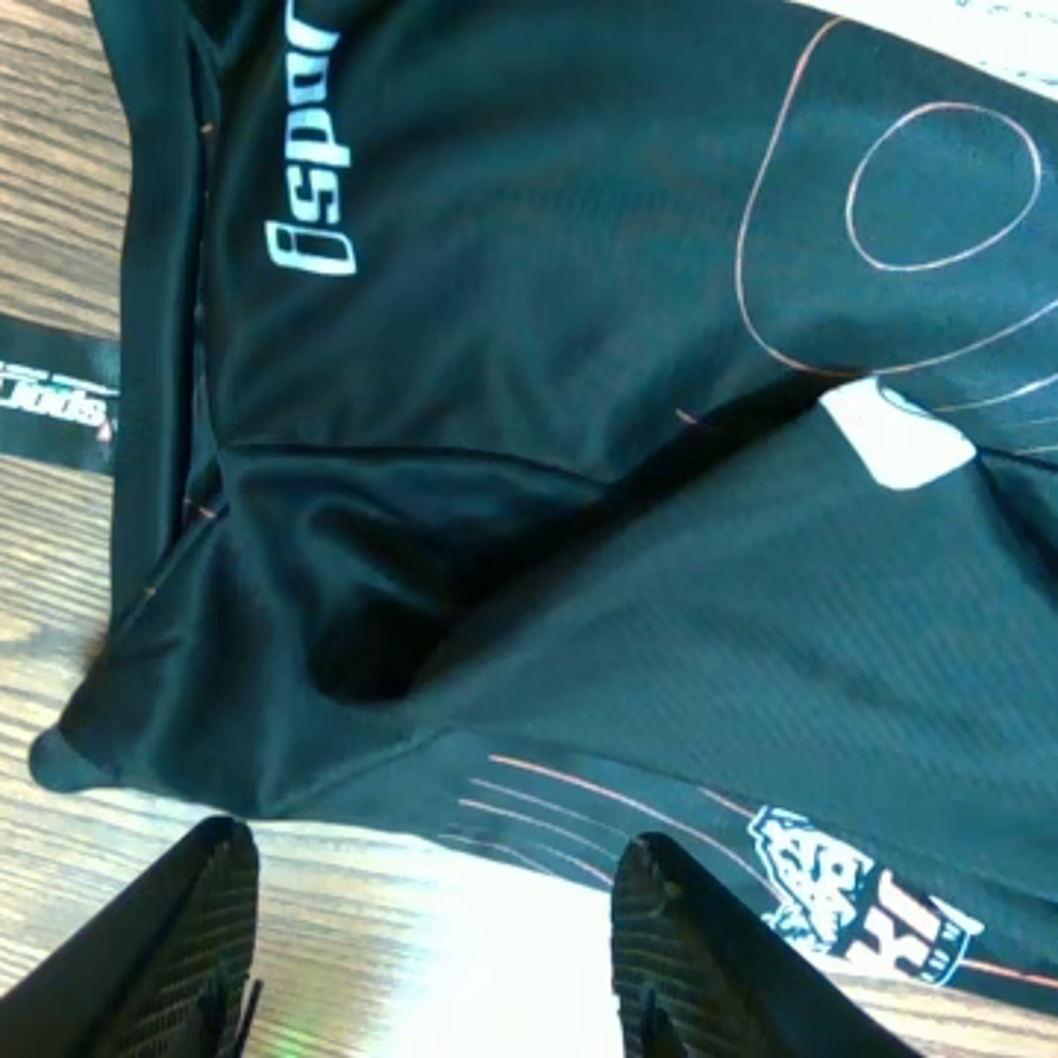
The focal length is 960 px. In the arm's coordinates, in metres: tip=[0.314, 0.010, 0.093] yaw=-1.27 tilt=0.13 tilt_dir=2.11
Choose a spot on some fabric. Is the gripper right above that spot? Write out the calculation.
Fabric: at (918, 636)
Spot straight below the gripper: (502, 479)
Gap right in the picture ≈ 0.079 m
Gap up in the picture ≈ -0.023 m
Picture right, in the arm's axes = (cos(yaw), sin(yaw)) = (cos(-1.27), sin(-1.27)) = (0.296, -0.955)
Picture up, in the arm's axes = (-sin(yaw), cos(yaw)) = (0.955, 0.296)
Move = gap right × picture right + gap up × picture up = 0.079 × (0.296, -0.955) + (-0.023) × (0.955, 0.296) = (0.001, -0.082) m
Target = tip + move = (0.314, 0.010) + (0.001, -0.082) = (0.315, -0.072) m
Length of the move = √(0.001² + (-0.082)²) = 0.082 m
Lined up (within 0.02 m)? 0.082 ≥ 0.02, so no
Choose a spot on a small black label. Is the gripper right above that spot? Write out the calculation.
Small black label: at (10, 380)
Spot straight below the gripper: (502, 479)
Gap right in the picture ≈ -0.098 m
Gap up in the picture ≈ 0.011 m
Picture right, in the arm's axes = (cos(yaw), sin(yaw)) = (cos(-1.27), sin(-1.27)) = (0.296, -0.955)
Picture up, in the arm's axes = (-sin(yaw), cos(yaw)) = (0.955, 0.296)
Move = gap right × picture right + gap up × picture up = -0.098 × (0.296, -0.955) + 0.011 × (0.955, 0.296) = (-0.019, 0.097) m
Target = tip + move = (0.314, 0.010) + (-0.019, 0.097) = (0.295, 0.107) m
Length of the move = √((-0.019)² + 0.097²) = 0.099 m
Lined up (within 0.02 m)? 0.099 ≥ 0.02, so no
